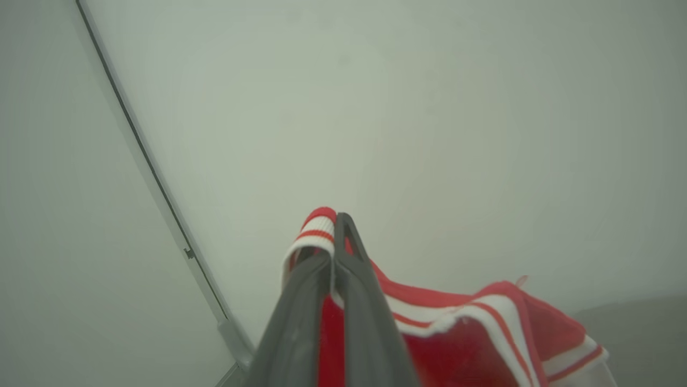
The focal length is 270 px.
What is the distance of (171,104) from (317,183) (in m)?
0.419

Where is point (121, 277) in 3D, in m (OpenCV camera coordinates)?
(-0.579, 0.168, 0.676)

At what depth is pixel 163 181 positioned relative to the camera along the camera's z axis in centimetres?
79.1

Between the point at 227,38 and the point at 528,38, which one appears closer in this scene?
the point at 528,38

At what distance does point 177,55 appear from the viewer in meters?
0.564

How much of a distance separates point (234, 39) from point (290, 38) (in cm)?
12.4

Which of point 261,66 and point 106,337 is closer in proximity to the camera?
point 261,66

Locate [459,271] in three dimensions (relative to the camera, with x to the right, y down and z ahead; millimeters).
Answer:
(235, 117, 535)

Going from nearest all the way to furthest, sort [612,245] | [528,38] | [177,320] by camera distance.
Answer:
[528,38]
[612,245]
[177,320]

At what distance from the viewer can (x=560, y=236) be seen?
1.412ft

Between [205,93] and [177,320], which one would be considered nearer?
[205,93]

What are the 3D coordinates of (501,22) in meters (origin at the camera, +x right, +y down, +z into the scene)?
(0.207, -0.250, 0.336)

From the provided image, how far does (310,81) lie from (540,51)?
0.348 m

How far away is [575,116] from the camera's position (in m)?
0.354

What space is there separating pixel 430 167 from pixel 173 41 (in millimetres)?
596

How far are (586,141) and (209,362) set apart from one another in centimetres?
107.3

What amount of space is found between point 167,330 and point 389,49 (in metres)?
0.893

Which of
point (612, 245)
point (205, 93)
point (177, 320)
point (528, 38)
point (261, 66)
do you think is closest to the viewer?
point (528, 38)

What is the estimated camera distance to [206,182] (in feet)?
2.377

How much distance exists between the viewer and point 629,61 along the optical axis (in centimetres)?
30.1

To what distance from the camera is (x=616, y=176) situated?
36.4cm

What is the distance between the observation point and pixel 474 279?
0.528 meters

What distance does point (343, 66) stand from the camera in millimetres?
442
